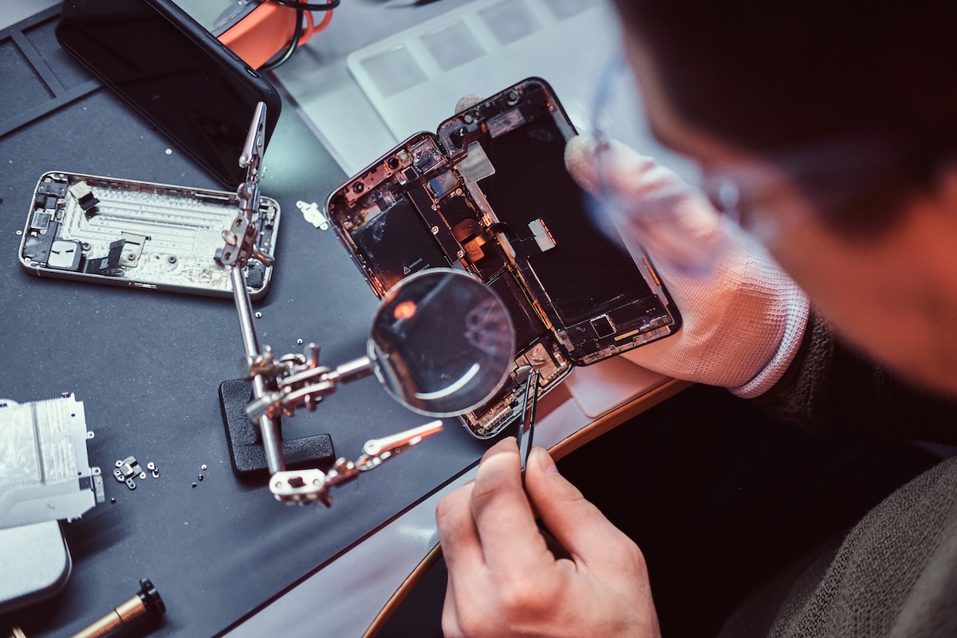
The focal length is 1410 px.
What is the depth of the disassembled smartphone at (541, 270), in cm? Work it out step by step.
Edge pixels: (420, 131), (562, 380)
Actual size across the line of sight ≈ 13.8 cm
Apparent size = √((562 − 420)² + (380 − 131)²) = 287 px
Depth = focal length × actual size / apparent size = 1410 × 13.8 / 287 = 67.8 cm
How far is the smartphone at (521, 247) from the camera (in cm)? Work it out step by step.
Edge pixels: (414, 133), (557, 383)
Actual size across the line of sight ≈ 13.9 cm
Apparent size = √((557 − 414)² + (383 − 133)²) = 288 px
Depth = focal length × actual size / apparent size = 1410 × 13.9 / 288 = 68.1 cm
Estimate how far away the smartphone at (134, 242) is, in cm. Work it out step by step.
Edge pixels: (26, 220), (274, 250)
Actual size across the line of sight ≈ 12.7 cm
Apparent size = √((274 − 26)² + (250 − 220)²) = 250 px
Depth = focal length × actual size / apparent size = 1410 × 12.7 / 250 = 71.6 cm
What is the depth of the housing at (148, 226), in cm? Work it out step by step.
Edge pixels: (26, 219), (275, 249)
Actual size across the line of sight ≈ 12.7 cm
Apparent size = √((275 − 26)² + (249 − 219)²) = 251 px
Depth = focal length × actual size / apparent size = 1410 × 12.7 / 251 = 71.3 cm
